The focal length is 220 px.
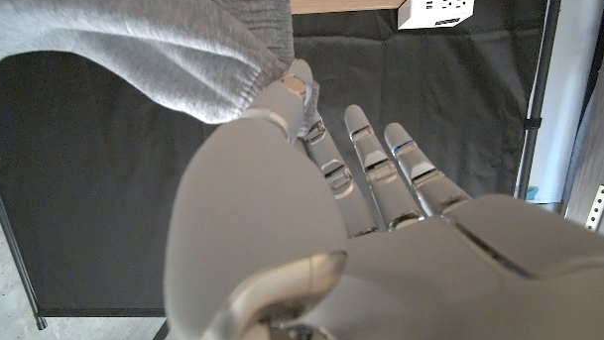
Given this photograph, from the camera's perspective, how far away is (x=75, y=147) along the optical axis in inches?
24.93

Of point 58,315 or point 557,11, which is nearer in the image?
point 557,11

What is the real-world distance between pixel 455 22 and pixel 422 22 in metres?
0.086

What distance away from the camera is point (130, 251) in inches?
26.85

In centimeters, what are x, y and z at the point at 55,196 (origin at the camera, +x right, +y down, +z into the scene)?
(-74.7, 7.6, 66.2)

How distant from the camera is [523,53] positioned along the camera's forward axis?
21.88 inches

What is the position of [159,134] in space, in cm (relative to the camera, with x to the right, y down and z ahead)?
(-39.7, -9.0, 61.7)

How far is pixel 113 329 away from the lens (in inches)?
44.52

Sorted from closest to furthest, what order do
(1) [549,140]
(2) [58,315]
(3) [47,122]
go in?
(3) [47,122] < (2) [58,315] < (1) [549,140]

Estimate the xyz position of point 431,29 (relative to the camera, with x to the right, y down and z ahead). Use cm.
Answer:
(32.5, -32.2, 56.7)

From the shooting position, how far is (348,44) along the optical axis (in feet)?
1.887

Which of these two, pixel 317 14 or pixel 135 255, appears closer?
pixel 317 14

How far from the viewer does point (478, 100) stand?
22.88 inches

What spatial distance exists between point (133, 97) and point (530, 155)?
3.516 ft

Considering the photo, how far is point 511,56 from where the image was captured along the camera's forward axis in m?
0.560

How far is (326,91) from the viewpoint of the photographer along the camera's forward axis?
591 millimetres

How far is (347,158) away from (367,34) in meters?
0.290

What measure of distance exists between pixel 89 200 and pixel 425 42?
103.0cm

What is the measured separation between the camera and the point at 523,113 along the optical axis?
577 mm

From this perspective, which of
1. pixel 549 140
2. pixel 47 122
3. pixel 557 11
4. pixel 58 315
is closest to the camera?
pixel 557 11

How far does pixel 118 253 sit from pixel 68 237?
6.29 inches

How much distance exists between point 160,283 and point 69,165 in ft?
1.373

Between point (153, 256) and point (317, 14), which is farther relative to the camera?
point (153, 256)
